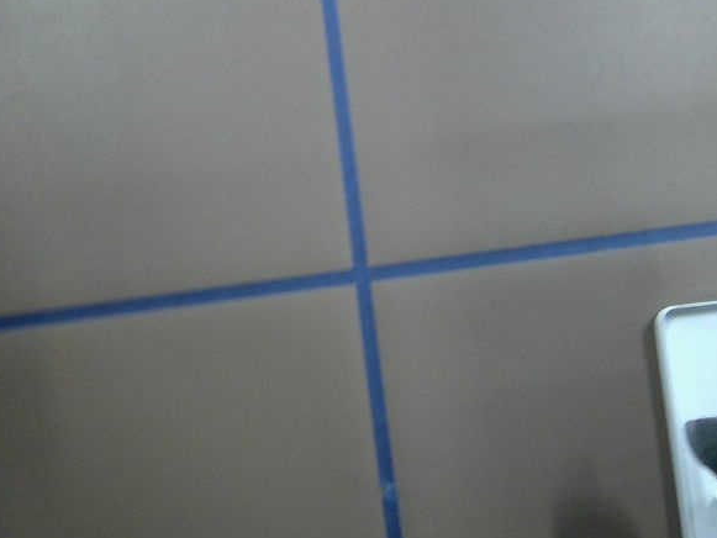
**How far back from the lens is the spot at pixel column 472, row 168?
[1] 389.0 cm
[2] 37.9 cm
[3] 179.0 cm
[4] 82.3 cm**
2

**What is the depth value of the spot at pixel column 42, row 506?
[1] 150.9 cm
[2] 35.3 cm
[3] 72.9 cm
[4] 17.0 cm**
2

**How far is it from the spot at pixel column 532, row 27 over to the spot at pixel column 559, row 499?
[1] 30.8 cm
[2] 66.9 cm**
1

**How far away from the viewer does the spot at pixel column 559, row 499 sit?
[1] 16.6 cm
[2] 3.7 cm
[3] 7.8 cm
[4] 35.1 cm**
4

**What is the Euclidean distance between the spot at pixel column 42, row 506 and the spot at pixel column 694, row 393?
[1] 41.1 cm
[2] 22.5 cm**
1

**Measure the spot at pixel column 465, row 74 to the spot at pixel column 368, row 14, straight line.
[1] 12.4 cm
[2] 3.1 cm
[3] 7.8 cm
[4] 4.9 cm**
3

